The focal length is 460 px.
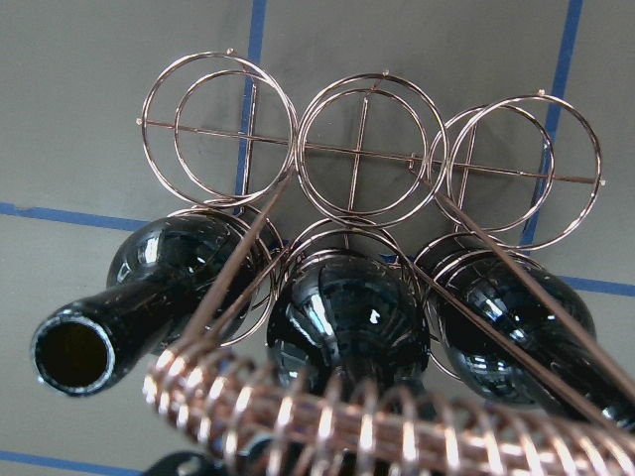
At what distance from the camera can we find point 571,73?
35.4 cm

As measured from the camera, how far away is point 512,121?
0.362 meters

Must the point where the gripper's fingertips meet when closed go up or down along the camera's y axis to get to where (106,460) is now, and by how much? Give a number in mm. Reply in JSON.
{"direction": "down", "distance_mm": 153}

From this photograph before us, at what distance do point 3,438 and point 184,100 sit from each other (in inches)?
14.29

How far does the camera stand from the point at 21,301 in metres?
0.403

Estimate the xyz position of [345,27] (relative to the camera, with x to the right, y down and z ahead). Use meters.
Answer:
(0.017, -0.160, 0.352)

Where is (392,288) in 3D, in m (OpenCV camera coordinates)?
(0.029, 0.022, 0.192)

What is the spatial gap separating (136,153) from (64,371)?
0.901ft

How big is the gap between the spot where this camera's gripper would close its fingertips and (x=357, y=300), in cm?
4.1

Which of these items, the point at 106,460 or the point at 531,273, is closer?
the point at 531,273

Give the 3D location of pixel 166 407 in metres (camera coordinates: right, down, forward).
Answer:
(-0.023, 0.025, 0.067)

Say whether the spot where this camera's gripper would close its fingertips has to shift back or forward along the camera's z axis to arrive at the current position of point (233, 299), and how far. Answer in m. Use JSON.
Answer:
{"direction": "forward", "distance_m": 0.076}

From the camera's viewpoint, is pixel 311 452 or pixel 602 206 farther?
pixel 602 206

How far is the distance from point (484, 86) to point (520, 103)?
0.032 m

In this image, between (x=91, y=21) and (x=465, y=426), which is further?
(x=91, y=21)

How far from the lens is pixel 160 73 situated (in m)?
0.360

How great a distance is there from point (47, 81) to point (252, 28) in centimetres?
17.1

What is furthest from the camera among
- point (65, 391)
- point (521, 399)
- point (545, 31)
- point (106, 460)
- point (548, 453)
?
point (106, 460)

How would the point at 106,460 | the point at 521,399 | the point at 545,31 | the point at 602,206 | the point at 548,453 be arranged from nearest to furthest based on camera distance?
the point at 548,453
the point at 521,399
the point at 545,31
the point at 602,206
the point at 106,460

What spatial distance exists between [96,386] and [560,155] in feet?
1.187

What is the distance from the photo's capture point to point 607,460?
0.283 feet

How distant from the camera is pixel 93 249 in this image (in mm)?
391

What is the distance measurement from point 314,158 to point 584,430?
0.302 meters

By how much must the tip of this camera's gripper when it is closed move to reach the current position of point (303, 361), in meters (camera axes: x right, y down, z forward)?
(-0.019, -0.011, 0.019)

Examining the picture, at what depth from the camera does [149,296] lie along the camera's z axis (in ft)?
0.542

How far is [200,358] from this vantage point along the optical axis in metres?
0.071

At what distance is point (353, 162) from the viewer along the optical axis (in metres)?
0.370
